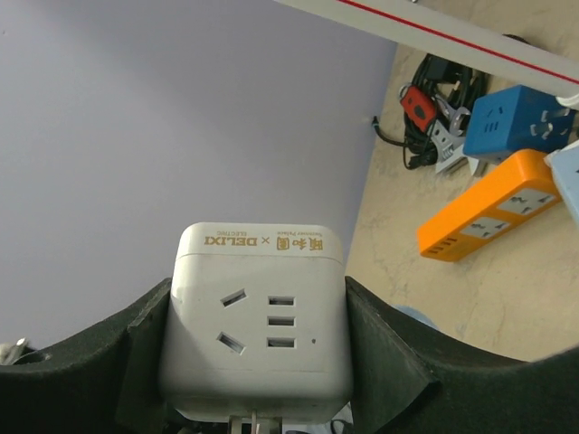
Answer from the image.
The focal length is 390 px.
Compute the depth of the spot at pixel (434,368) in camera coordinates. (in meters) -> ~0.070m
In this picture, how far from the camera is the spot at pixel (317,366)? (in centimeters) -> ~11.1cm
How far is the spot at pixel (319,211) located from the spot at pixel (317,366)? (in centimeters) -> ~65.7cm
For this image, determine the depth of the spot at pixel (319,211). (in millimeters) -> ~764mm
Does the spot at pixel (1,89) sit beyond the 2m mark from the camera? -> no
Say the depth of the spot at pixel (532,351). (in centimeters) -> ~34.2cm
